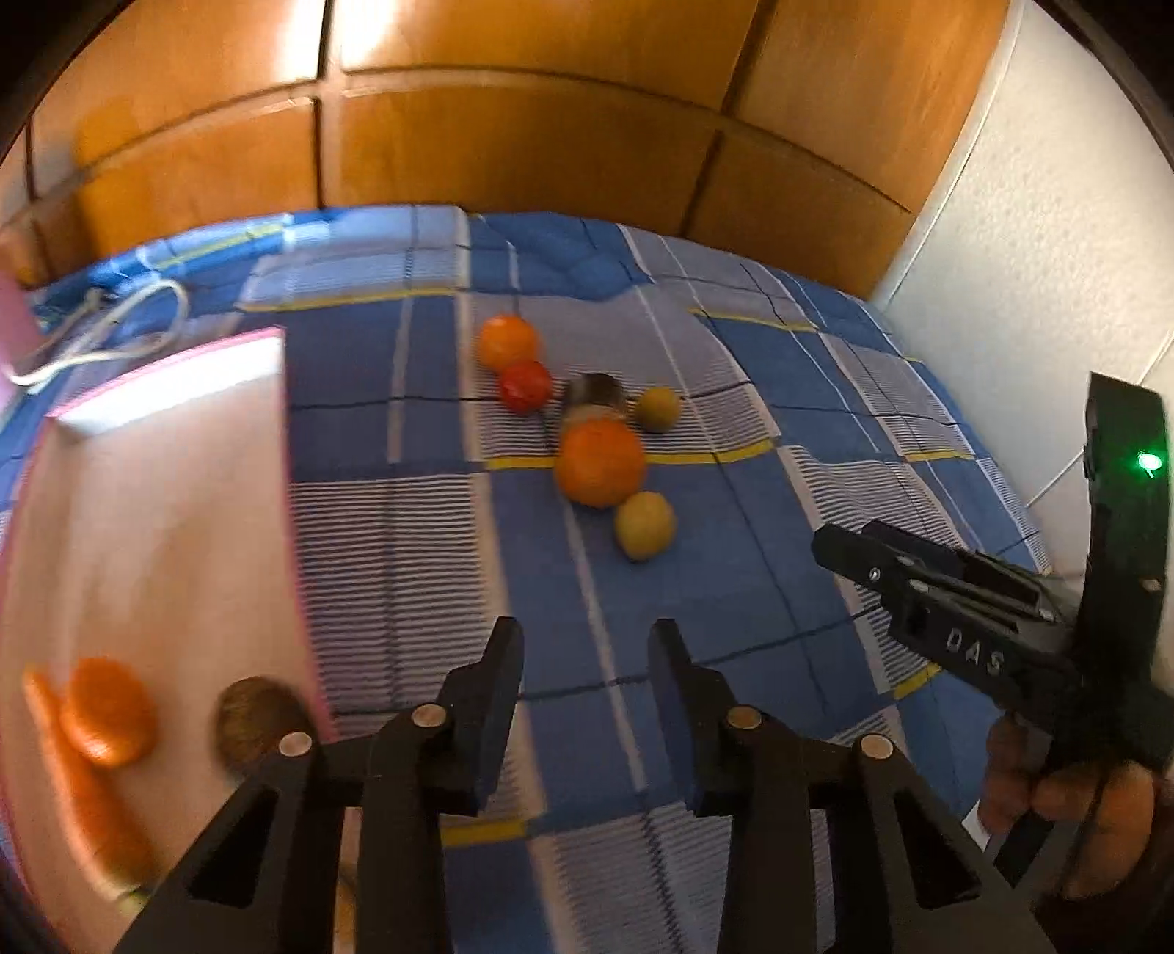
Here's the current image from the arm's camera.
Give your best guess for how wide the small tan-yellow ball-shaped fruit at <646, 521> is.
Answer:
2.7 cm
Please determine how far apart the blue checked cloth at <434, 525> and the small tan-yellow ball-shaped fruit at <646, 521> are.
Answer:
8.9 cm
